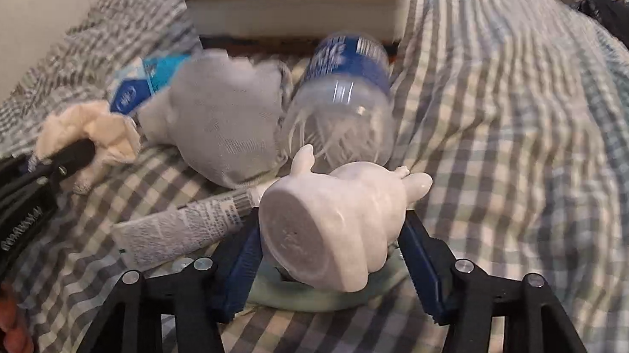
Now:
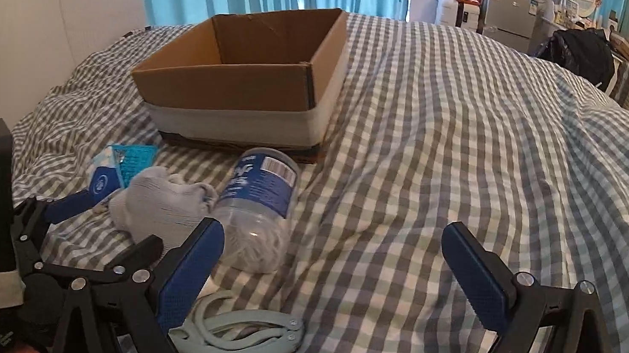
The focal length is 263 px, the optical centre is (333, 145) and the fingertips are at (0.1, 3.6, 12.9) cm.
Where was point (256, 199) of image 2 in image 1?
[360, 75]
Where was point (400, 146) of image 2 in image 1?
[482, 53]
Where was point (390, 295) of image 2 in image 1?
[507, 197]
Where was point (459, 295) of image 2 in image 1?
[569, 199]
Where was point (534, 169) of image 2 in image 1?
[598, 97]
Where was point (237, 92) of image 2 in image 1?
out of view
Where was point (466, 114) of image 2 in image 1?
[533, 38]
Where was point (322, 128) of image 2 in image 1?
[403, 26]
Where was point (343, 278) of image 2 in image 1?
[454, 179]
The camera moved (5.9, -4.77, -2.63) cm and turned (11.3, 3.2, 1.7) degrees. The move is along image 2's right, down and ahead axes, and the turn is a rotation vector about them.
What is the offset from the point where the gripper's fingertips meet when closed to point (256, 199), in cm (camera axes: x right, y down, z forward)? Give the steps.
Same point in image 1: (360, 75)
Lens distortion: small
Corrected for the turn = (360, 75) rotated by (-11.3, -3.2, -1.7) degrees = (343, 128)
Disparity in x = 343 - 256 = 87 px
Pixels from centre = 343 - 333 = 10 px
Depth = (focal length × move right - pixels from centre × move ahead) / disparity = (263 × 5.9 - 10 × (-2.63)) / 87 = (1551.7 - (-26.3)) / 87 = 1578 / 87 = 18.1 cm
Right of the camera ≈ -5.6 cm
Down from the camera ≈ 3.9 cm
Offset = (right, down, depth) - fingertips = (-5.6, 3.9, 18.1) - (0.1, 3.6, 12.9) = (-5.7, 0.3, 5.2) cm
Would closing now pinch that exact spot? no
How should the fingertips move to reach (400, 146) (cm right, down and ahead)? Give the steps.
Same point in image 1: (482, 53)
Lens distortion: too large to triangulate
Depth ≈ 24.6 cm
Right of the camera ≈ 6.4 cm
Down from the camera ≈ 0.0 cm
Offset = (right, down, depth) - fingertips = (6.4, 0.0, 24.6) - (0.1, 3.6, 12.9) = (6.3, -3.6, 11.7) cm
Would closing now pinch that exact spot? no
